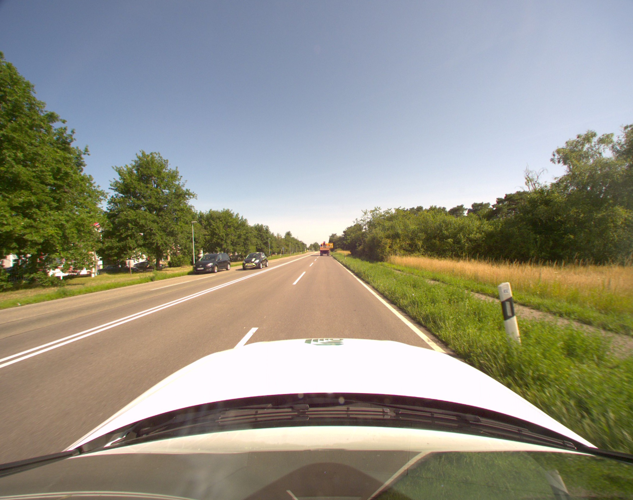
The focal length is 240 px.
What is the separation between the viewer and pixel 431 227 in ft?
81.4

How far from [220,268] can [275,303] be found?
15.2 m

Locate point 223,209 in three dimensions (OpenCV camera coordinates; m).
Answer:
(-19.38, -7.59, 47.08)

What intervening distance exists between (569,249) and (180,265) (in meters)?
50.4

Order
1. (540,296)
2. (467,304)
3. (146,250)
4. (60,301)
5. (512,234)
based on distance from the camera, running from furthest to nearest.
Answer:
(146,250)
(512,234)
(60,301)
(540,296)
(467,304)

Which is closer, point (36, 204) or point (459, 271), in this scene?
point (459, 271)

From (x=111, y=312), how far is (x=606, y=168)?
2816cm

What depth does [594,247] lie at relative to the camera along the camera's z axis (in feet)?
54.5

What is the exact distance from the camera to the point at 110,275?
80.1ft

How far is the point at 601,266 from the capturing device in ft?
48.2

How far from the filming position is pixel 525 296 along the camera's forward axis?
6735mm

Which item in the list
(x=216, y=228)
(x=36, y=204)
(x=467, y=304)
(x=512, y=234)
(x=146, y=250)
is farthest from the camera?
(x=216, y=228)

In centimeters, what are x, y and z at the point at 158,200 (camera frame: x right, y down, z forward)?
(-1865, -545, 2725)

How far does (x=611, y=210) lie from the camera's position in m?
16.0

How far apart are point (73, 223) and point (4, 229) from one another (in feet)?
11.9

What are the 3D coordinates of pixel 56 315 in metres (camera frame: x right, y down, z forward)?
(-7.16, 1.80, 6.42)

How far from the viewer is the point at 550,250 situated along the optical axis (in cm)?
1763

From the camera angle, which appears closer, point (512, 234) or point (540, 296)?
point (540, 296)

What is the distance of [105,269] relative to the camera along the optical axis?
85.8ft

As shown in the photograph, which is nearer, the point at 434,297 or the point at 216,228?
the point at 434,297

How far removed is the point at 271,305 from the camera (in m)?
6.58

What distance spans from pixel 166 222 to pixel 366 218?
38.8m

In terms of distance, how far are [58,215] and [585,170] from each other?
3644 cm
